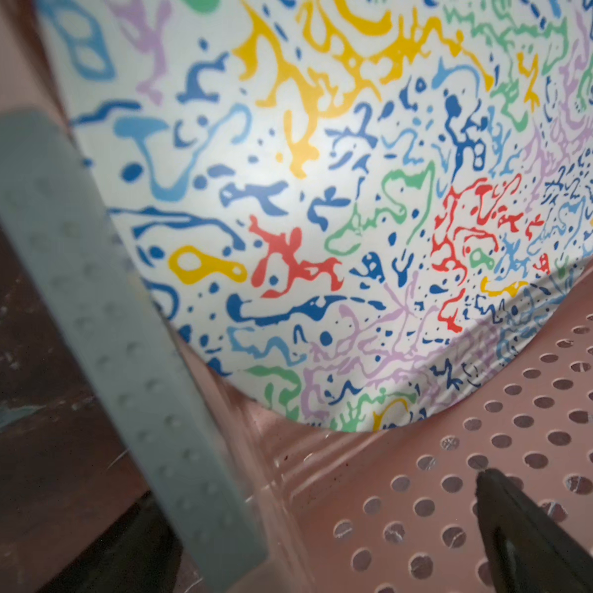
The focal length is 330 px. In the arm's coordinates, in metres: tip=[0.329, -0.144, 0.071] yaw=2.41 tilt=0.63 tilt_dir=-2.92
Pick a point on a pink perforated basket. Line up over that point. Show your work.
Pink perforated basket: at (591, 414)
Where the gripper would land: (285, 424)
Gap right in the image ≈ 0.116 m
Gap up in the image ≈ 0.004 m
Image right, in the arm's axes = (cos(yaw), sin(yaw)) = (cos(2.41), sin(2.41)) = (-0.744, 0.668)
Image up, in the arm's axes = (-sin(yaw), cos(yaw)) = (-0.668, -0.744)
Move = gap right · image right + gap up · image up = 0.116 · (-0.744, 0.668) + 0.004 · (-0.668, -0.744) = (-0.089, 0.075) m
Target = tip + move = (0.329, -0.144) + (-0.089, 0.075) = (0.240, -0.069) m
Length of the move = √((-0.089)² + 0.075²) = 0.116 m
Already lined up (within 0.02 m)? 0.116 ≥ 0.02, so no
